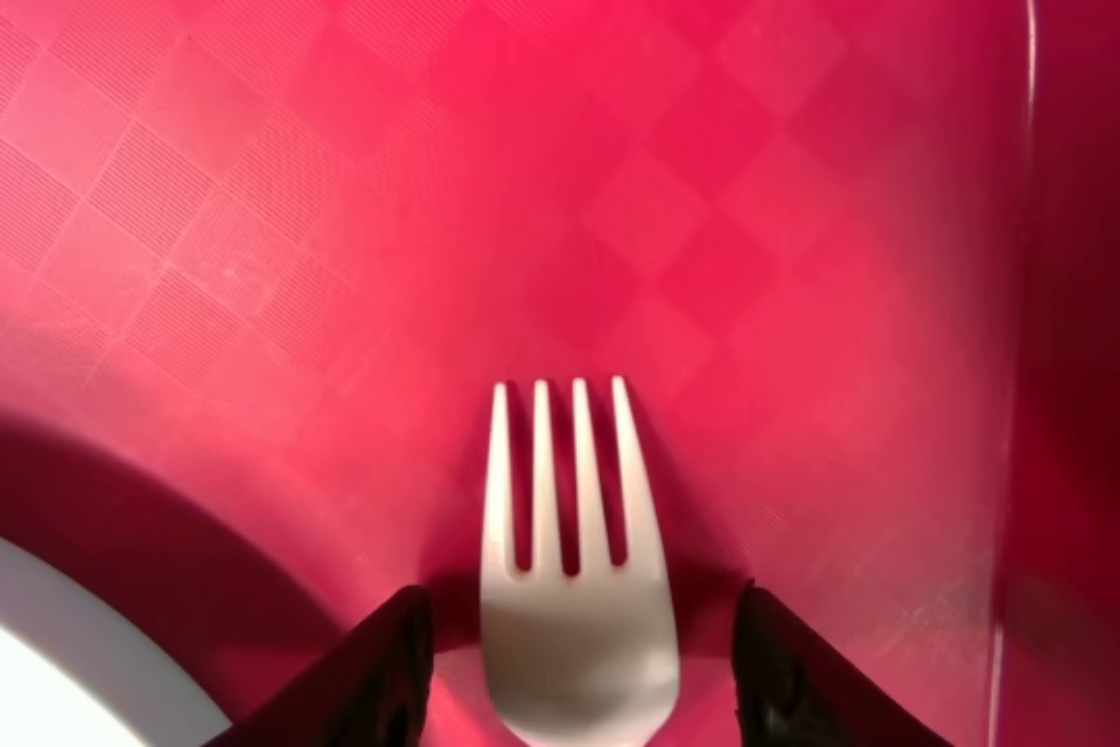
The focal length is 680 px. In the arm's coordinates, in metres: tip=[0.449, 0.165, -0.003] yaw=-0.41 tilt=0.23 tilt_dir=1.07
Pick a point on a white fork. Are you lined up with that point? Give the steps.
White fork: pixel (581, 662)
Going straight down, the gripper lands at: (581, 618)
Offset right in the picture ≈ 0.000 m
Offset up in the picture ≈ -0.002 m
Picture right, in the arm's axes = (cos(yaw), sin(yaw)) = (cos(-0.41), sin(-0.41)) = (0.917, -0.399)
Picture up, in the arm's axes = (-sin(yaw), cos(yaw)) = (0.399, 0.917)
Move = offset right * picture right + offset up * picture up = 0.000 * (0.917, -0.399) + (-0.002) * (0.399, 0.917) = (-0.001, -0.002) m
Goal = tip + move = (0.449, 0.165) + (-0.001, -0.002) = (0.448, 0.163) m
Distance to move = sqrt((-0.001)^2 + (-0.002)^2) = 0.002 m
Lined up (within 0.02 m)? 0.002 < 0.02, so yes
